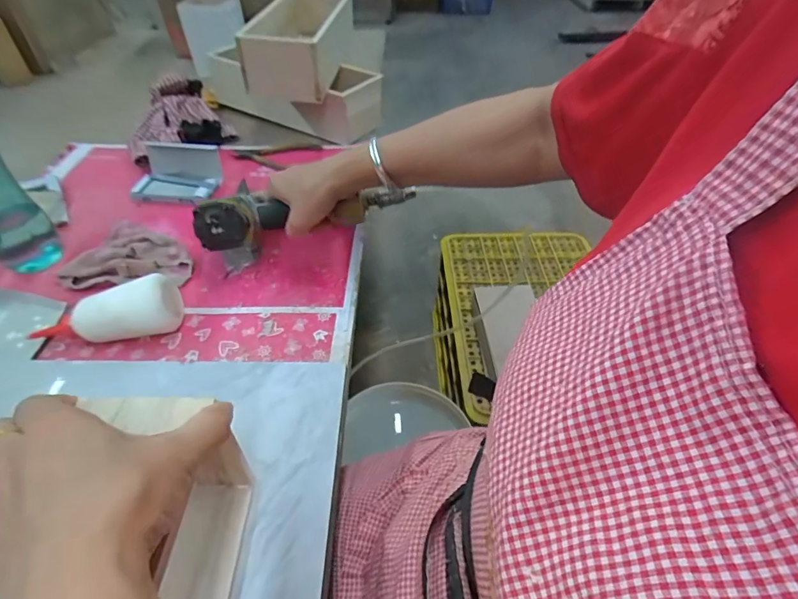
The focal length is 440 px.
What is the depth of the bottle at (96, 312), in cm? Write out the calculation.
Opposite edges: (28, 335), (183, 312)
Actual span ≈ 17.2 cm
Apparent span = √((183 − 28)² + (335 − 312)²) = 157 px
Distance = focal length × actual span / apparent span = 440 × 17.2 / 157 = 48.2 cm
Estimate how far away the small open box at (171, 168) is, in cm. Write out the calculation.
Opposite edges: (138, 181), (219, 185)
Actual span ≈ 13.0 cm
Apparent span = √((219 − 138)² + (185 − 181)²) = 81 px
Distance = focal length × actual span / apparent span = 440 × 13.0 / 81 = 70.6 cm
